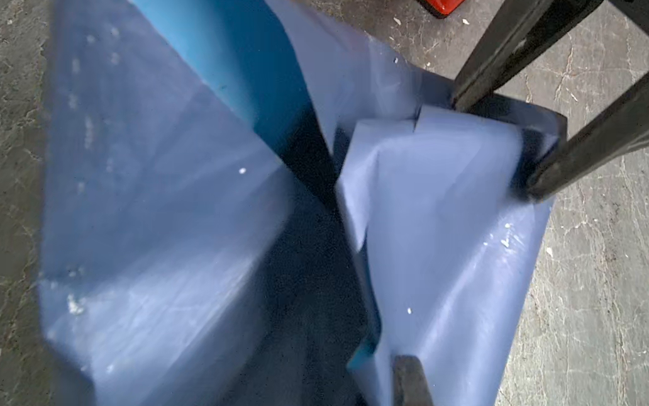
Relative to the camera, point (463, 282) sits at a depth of 4.4 in.
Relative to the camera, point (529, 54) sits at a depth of 5.1 in.
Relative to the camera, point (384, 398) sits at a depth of 3.2 in.
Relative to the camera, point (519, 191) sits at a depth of 5.0 in.
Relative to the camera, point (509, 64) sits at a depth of 4.9 in.
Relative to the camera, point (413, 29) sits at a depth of 12.1 in.
